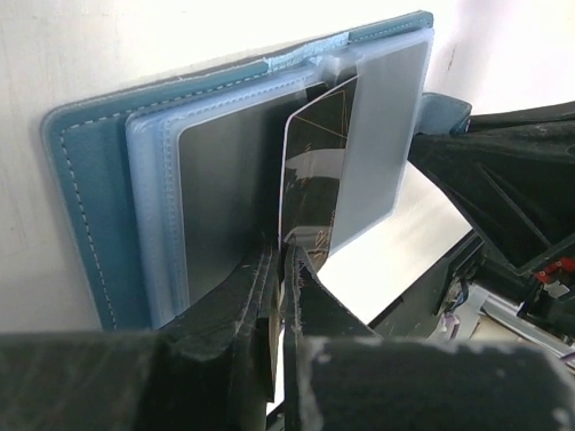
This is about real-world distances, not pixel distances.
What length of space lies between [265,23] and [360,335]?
0.090 meters

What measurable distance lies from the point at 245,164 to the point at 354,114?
0.053 metres

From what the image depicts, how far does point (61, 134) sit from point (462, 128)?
178 millimetres

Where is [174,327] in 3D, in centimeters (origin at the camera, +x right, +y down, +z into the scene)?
(-2.0, 2.0, 7.9)

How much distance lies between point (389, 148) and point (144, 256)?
4.72 inches

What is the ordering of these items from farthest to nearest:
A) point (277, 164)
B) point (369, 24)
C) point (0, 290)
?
point (369, 24)
point (277, 164)
point (0, 290)

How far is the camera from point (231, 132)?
4.60 inches

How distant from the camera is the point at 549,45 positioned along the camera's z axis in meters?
0.360

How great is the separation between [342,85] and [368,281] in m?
0.170

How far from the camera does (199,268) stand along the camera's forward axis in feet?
0.432

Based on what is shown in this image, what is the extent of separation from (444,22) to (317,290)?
0.161m

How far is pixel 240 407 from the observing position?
6.2 centimetres

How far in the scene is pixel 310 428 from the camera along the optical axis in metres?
0.030

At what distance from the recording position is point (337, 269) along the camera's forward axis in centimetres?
23.9

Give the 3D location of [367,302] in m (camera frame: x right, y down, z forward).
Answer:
(0.054, 0.059, 0.304)

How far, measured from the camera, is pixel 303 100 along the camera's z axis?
13.4cm

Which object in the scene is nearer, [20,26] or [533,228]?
[20,26]

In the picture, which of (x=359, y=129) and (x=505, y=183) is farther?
(x=505, y=183)

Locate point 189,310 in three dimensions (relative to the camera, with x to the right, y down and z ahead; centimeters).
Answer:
(-1.9, 1.9, 8.8)

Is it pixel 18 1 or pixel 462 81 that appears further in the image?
pixel 462 81

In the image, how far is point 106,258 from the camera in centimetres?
11.5

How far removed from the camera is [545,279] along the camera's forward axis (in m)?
0.198

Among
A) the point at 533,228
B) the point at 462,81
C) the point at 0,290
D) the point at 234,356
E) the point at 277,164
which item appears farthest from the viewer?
the point at 462,81
